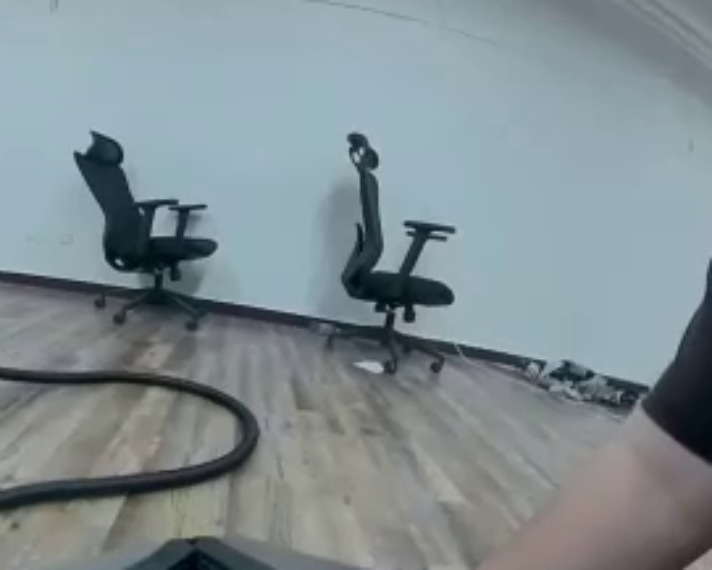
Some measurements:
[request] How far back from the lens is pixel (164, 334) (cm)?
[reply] 168.6
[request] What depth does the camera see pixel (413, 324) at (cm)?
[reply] 274.2
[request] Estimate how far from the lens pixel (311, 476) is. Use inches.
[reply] 33.7
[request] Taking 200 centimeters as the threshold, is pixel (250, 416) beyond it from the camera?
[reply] No.
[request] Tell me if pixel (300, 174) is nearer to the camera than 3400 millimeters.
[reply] Yes.
